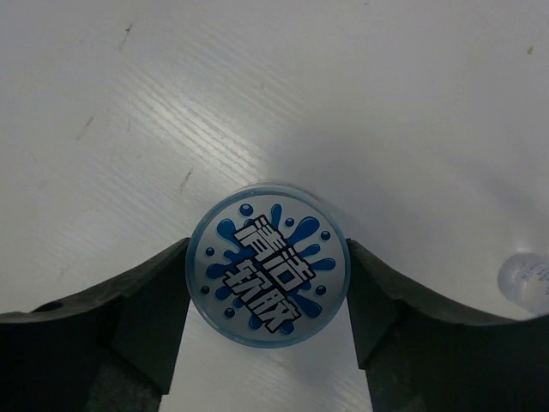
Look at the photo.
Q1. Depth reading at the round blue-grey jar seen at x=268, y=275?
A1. 13 cm.

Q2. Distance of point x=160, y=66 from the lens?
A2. 19 cm.

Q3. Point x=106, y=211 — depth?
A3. 19 cm.

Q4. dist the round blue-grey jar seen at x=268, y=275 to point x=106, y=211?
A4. 12 cm.

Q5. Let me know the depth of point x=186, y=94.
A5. 19 cm.

